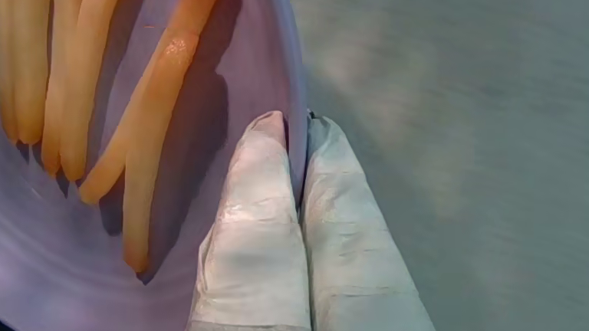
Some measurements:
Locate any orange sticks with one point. 87,56
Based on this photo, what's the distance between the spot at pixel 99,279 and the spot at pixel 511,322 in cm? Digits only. 16.9
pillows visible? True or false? False
